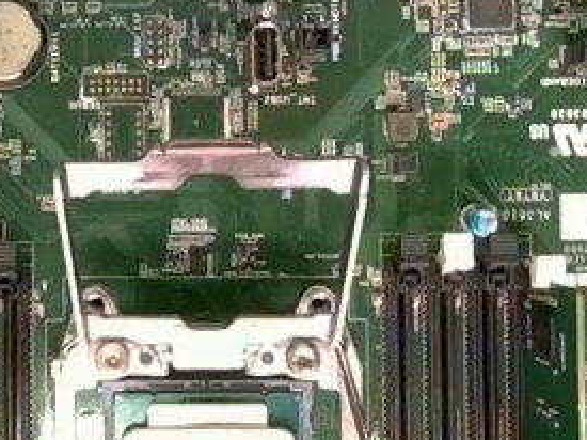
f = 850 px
what is distance of the point at <485, 67> to the camera
Use centimeters.

about 21.9 cm

So how far is the point at <135, 419> from the point at <50, 206>, in centimeters?

about 5.6 cm

distance from camera to the point at <139, 195>, in centimeters?

about 20.8 cm

Give the depth of the point at <515, 116> relative to the camera. Use centimeters.

about 22.0 cm

How far from the point at <515, 116> is the point at <485, 67>, in centimeters?

about 1.4 cm

Less than 10 cm from the camera: is that where the point at <50, 206> is?

nope

Where along the depth axis is the point at <235, 116>, counting from the camera, in centimeters?

about 21.2 cm

